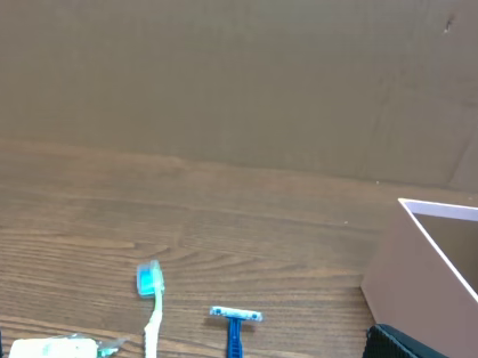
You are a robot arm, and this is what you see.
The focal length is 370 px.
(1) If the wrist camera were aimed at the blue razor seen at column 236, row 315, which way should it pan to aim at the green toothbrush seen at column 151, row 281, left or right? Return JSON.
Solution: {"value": "left"}
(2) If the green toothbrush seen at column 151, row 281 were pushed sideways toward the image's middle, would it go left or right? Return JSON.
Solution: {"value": "right"}
